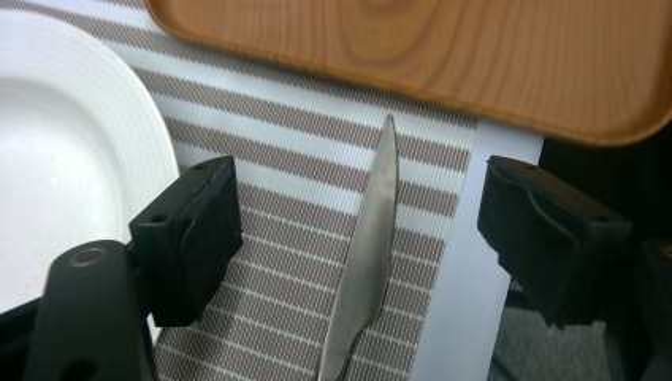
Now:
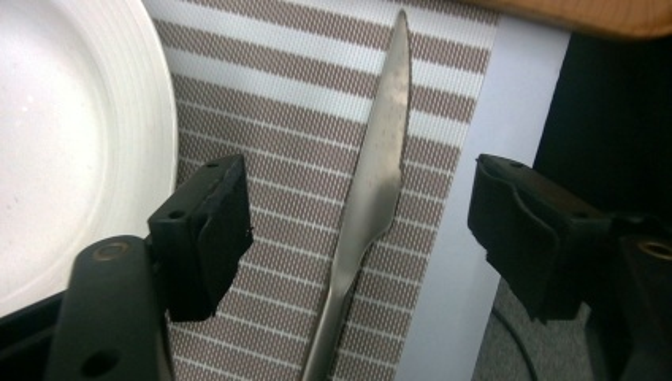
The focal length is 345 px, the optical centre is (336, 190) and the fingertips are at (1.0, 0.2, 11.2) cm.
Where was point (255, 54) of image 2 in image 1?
[259, 151]
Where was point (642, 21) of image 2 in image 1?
[607, 130]
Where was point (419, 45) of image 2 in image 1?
[405, 145]
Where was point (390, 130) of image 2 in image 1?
[379, 223]
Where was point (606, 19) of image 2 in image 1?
[573, 129]
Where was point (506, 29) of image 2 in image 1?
[484, 132]
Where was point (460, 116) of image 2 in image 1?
[444, 211]
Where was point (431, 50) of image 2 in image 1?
[416, 149]
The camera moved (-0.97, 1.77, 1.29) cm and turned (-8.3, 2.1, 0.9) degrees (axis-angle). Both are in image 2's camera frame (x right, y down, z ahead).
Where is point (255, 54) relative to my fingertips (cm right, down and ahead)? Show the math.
In image 1: (259, 151)
Lens distortion: small
With the camera's turn undone = (259, 151) rotated by (8.3, -2.1, -0.9) degrees = (242, 100)
Disparity in y = 100 - 54 = 46 px
Pixels from centre = 100 - 190 = -90 px
Depth = (focal length · move down - pixels from centre · move ahead) / disparity = (345 · 1.77 - (-90) · 1.29) / 46 = (610.65 - (-116.1)) / 46 = 726.75 / 46 = 15.8 cm
Right of the camera = (x - centre x) · depth / focal length = (255 - 336) · 15.8 / 345 = -3.7 cm
Down from the camera = (y - centre y) · depth / focal length = (54 - 190) · 15.8 / 345 = -6.2 cm
Offset = (right, down, depth) - fingertips = (-3.7, -6.2, 15.8) - (1.0, 0.2, 11.2) = (-4.7, -6.4, 4.6) cm
If I closed now, would that point be between the fingertips? no
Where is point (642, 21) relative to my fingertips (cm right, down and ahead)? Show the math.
In image 1: (607, 130)
Lens distortion: small
With the camera's turn undone = (607, 130) rotated by (8.3, -2.1, -0.9) degrees = (595, 75)
Disparity in y = 75 - 21 = 54 px
Pixels from centre = 75 - 190 = -115 px
Depth = (focal length · move down - pixels from centre · move ahead) / disparity = (345 · 1.77 - (-115) · 1.29) / 54 = (610.65 - (-148.35)) / 54 = 759 / 54 = 14.1 cm
Right of the camera = (x - centre x) · depth / focal length = (642 - 336) · 14.1 / 345 = 12.5 cm
Down from the camera = (y - centre y) · depth / focal length = (21 - 190) · 14.1 / 345 = -6.9 cm
Offset = (right, down, depth) - fingertips = (12.5, -6.9, 14.1) - (1.0, 0.2, 11.2) = (11.5, -7.1, 2.9) cm
If I closed now, would that point be between the fingertips? no
